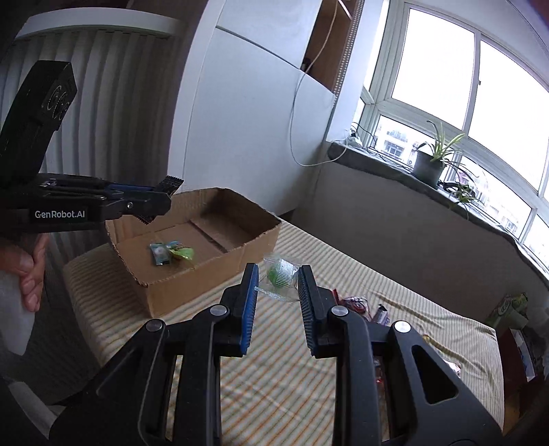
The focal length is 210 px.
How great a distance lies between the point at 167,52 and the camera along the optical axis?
0.280 m

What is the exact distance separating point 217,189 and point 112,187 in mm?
287

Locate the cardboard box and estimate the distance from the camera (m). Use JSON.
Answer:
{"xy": [206, 274], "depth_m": 0.241}

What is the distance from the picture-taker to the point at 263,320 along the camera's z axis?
248 mm

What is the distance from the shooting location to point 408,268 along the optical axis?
0.713 metres

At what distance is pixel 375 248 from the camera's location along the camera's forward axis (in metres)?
0.782

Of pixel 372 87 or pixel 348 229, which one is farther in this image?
pixel 372 87

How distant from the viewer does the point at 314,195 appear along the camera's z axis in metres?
0.903

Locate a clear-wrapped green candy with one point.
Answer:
(280, 273)

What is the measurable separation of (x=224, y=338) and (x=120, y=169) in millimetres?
465

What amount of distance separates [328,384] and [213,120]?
465 mm

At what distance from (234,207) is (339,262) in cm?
24.2

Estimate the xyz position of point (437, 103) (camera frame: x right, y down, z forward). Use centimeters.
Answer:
(114.4, -79.8, 99.9)

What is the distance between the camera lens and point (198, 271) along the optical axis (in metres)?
0.223

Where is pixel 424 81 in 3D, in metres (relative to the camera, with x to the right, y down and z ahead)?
(1.070, -0.972, 0.994)

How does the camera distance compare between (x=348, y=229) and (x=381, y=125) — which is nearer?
(x=348, y=229)

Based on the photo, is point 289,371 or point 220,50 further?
point 220,50

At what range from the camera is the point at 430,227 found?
638mm

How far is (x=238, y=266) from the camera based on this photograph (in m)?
0.299
